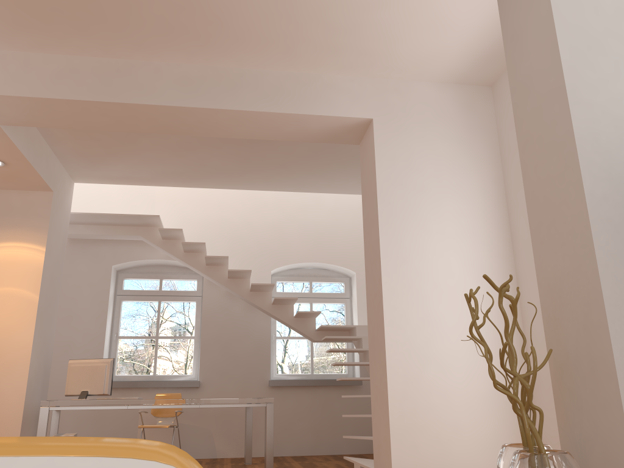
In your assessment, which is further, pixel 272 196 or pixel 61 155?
pixel 272 196

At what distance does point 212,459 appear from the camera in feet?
23.2

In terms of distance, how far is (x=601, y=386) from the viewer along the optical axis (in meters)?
1.69

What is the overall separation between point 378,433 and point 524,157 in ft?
8.94

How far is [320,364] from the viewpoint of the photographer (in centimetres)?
989

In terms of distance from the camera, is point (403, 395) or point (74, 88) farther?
point (74, 88)

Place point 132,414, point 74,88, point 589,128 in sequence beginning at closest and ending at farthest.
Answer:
1. point 589,128
2. point 74,88
3. point 132,414

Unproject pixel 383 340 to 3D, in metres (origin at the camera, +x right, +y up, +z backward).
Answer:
(0.54, -0.81, -4.08)

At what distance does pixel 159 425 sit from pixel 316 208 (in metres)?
3.86

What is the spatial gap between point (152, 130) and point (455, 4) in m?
2.68

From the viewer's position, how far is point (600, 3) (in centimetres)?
206

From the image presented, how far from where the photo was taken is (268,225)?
27.3ft

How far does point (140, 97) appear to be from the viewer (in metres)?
4.34

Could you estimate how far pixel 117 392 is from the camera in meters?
7.31

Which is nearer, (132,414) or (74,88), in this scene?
(74,88)

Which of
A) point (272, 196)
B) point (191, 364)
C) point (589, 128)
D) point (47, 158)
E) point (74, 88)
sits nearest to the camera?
point (589, 128)

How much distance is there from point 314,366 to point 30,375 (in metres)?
5.32

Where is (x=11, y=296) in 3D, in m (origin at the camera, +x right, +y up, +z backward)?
(-3.15, -0.65, -5.66)

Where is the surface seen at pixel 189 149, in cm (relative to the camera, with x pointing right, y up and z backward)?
(-136, 94, -599)

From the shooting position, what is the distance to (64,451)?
1.31 feet

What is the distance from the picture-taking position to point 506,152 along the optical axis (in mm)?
4579

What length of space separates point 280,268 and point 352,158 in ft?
8.55

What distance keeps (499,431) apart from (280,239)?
4.90 meters
